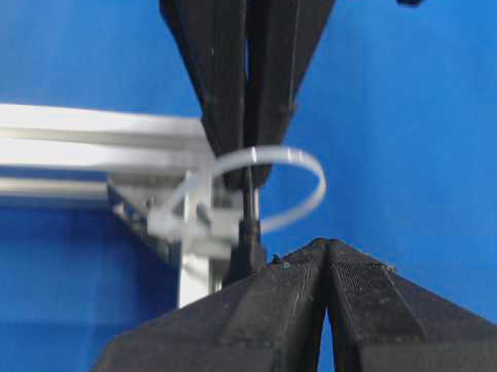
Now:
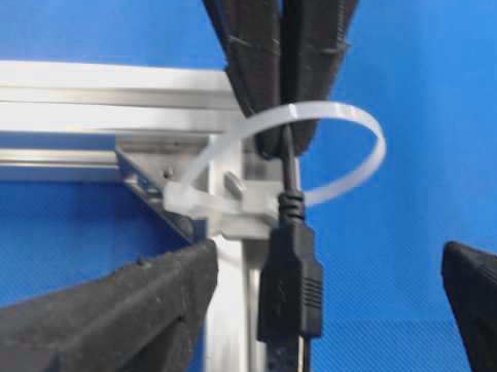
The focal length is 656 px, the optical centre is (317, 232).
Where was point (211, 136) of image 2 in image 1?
[187, 172]
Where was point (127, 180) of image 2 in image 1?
[114, 208]
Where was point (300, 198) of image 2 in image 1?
[257, 225]
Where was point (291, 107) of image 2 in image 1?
[252, 150]
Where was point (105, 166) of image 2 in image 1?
[97, 196]
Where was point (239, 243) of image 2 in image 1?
[207, 260]
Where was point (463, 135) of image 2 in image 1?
[400, 177]
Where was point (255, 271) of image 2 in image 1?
[219, 284]
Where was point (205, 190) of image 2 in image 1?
[181, 217]
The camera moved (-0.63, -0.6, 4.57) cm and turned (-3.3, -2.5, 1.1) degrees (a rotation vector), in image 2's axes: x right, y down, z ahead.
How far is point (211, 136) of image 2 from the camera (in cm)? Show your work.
Same point in image 1: (187, 172)
Lens distortion: small
Corrected for the turn = (187, 172) rotated by (3.3, 2.5, -1.1) degrees = (214, 137)
Shift in x = 214 - 211 = 3 px, too small to triangulate
Estimated depth ≈ 21.4 cm
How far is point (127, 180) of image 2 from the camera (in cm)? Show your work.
Same point in image 1: (114, 208)
Lens distortion: small
Corrected for the turn = (114, 208) rotated by (3.3, 2.5, -1.1) degrees = (144, 174)
Shift in x = 144 - 127 = 17 px
Pixels from centre = 144 - 317 = -173 px
Depth = (focal length × move right - pixels from centre × move ahead) / shift = (656 × (-0.63) - (-173) × 4.57) / 17 = (-413.28 - (-790.61)) / 17 = 377.33 / 17 = 22.2 cm
